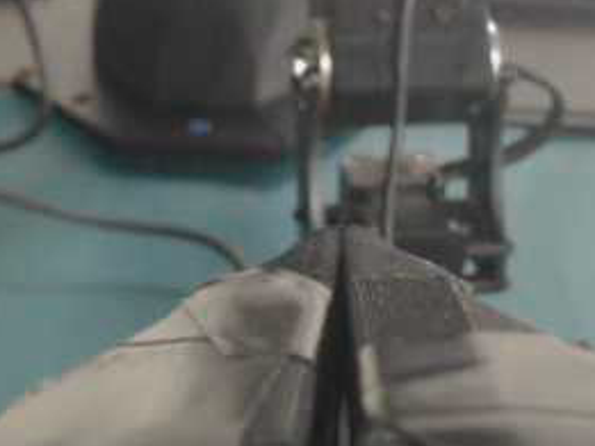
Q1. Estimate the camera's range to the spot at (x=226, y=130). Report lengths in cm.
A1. 74.0 cm

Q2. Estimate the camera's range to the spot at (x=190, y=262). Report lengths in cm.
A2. 67.1 cm

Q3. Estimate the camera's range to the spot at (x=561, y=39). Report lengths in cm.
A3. 88.4 cm

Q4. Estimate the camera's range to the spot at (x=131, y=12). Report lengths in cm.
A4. 73.5 cm

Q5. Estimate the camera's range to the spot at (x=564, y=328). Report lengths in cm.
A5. 65.1 cm

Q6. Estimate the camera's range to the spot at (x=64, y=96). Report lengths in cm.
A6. 75.6 cm

